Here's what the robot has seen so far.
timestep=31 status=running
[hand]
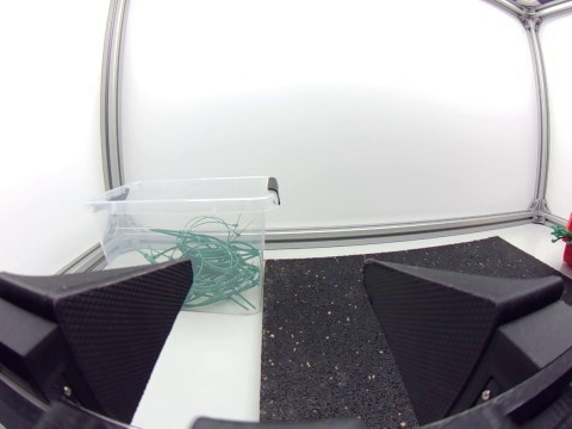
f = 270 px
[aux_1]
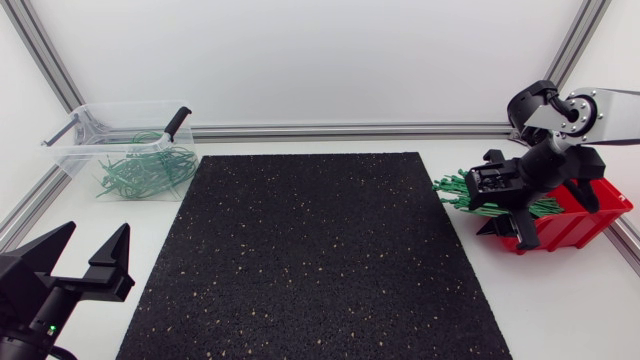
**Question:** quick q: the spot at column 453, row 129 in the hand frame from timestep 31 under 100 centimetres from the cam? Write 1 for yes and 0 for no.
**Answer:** 1

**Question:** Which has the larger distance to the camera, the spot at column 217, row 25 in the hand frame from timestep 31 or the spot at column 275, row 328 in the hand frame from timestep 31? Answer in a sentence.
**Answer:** For the spot at column 217, row 25 in the hand frame from timestep 31 versus the spot at column 275, row 328 in the hand frame from timestep 31, the deeper object is the spot at column 217, row 25 in the hand frame from timestep 31.

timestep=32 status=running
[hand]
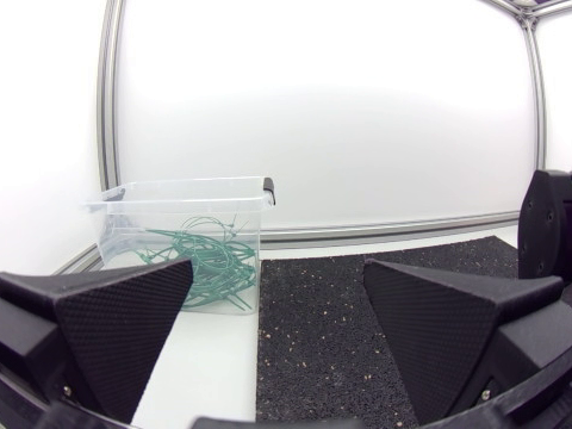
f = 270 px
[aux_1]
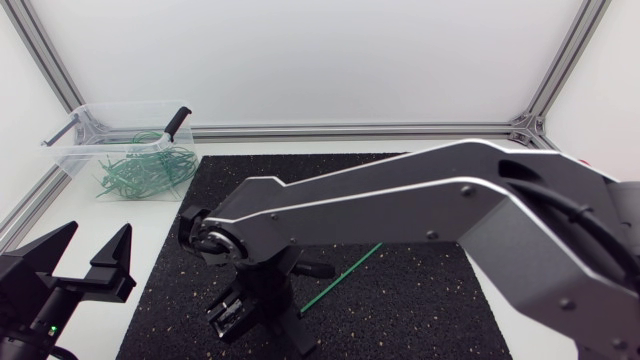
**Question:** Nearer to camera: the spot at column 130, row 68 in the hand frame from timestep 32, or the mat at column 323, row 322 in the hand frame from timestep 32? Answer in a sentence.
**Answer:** Looking at the spot at column 130, row 68 in the hand frame from timestep 32 and the mat at column 323, row 322 in the hand frame from timestep 32, what sits nearer the lens is the mat at column 323, row 322 in the hand frame from timestep 32.

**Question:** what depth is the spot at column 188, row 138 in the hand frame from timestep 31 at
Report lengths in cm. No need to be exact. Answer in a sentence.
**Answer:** The camera sees the spot at column 188, row 138 in the hand frame from timestep 31 at a depth of 57 centimetres.

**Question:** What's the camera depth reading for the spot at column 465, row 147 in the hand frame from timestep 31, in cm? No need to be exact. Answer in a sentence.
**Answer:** The estimated depth of the spot at column 465, row 147 in the hand frame from timestep 31 from the camera is 62 centimetres.

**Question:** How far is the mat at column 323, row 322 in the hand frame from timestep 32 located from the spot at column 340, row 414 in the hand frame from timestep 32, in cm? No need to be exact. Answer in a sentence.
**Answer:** The distance of the mat at column 323, row 322 in the hand frame from timestep 32 from the spot at column 340, row 414 in the hand frame from timestep 32 is about 15 centimetres.

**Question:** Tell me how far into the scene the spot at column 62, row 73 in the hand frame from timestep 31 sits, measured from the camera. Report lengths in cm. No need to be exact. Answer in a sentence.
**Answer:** The range from the camera to the spot at column 62, row 73 in the hand frame from timestep 31 is 34 centimetres.

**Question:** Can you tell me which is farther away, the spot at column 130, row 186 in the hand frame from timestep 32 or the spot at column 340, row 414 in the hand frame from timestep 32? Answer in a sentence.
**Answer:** Comparing how far the spot at column 130, row 186 in the hand frame from timestep 32 and the spot at column 340, row 414 in the hand frame from timestep 32 are from the camera, the farther is the spot at column 130, row 186 in the hand frame from timestep 32.

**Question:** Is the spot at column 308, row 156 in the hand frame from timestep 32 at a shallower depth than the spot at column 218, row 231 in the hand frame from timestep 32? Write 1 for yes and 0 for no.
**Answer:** 0

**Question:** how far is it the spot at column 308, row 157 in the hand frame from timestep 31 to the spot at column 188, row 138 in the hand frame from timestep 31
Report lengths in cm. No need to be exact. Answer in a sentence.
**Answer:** From the spot at column 308, row 157 in the hand frame from timestep 31 to the spot at column 188, row 138 in the hand frame from timestep 31 it is 28 centimetres.

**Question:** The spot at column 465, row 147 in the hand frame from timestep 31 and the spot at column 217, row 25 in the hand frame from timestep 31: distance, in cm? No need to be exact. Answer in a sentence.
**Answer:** Measured point to point, the spot at column 465, row 147 in the hand frame from timestep 31 and the spot at column 217, row 25 in the hand frame from timestep 31 are 72 centimetres apart.

